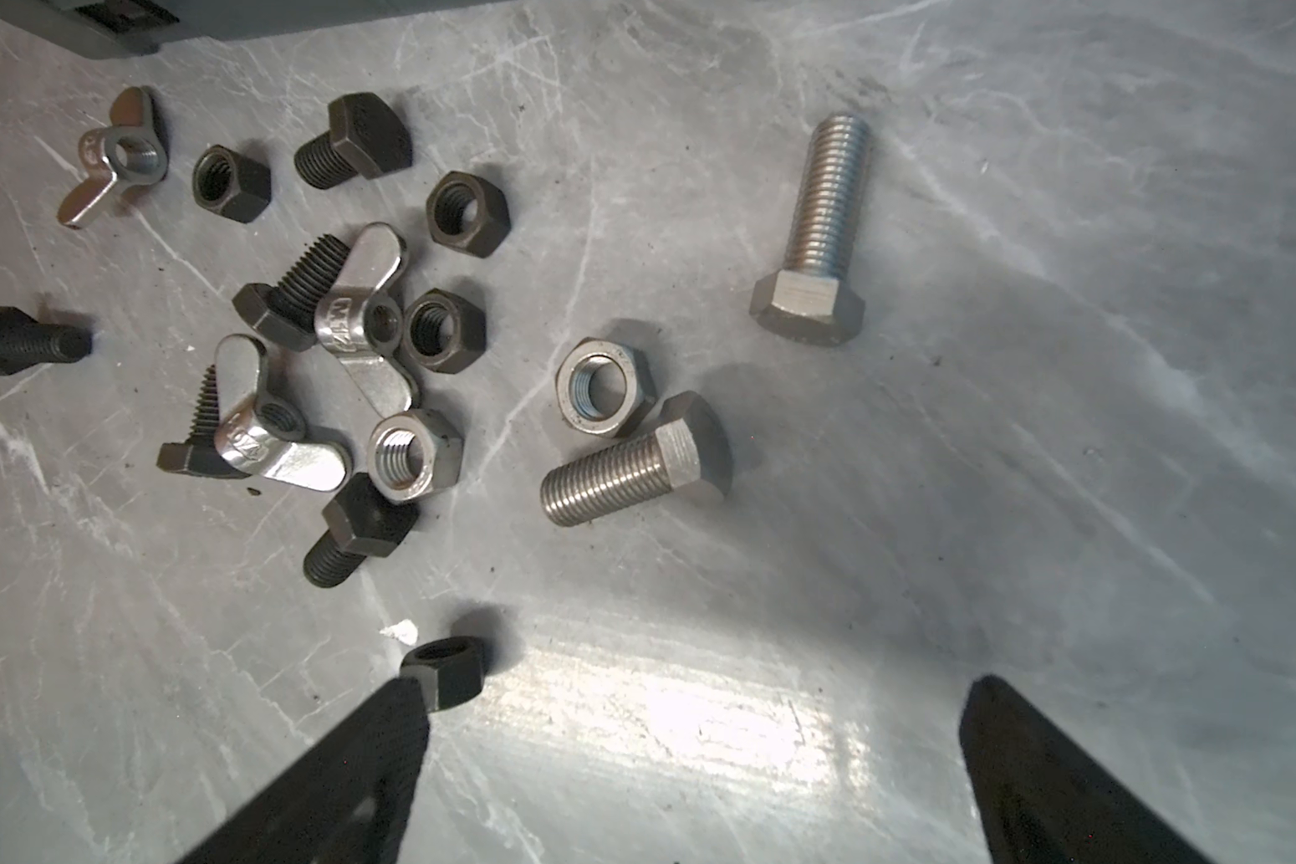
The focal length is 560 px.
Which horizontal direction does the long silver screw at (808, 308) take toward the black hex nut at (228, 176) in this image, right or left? left
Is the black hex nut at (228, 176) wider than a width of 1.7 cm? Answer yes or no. yes
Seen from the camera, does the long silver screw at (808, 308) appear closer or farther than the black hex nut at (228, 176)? closer
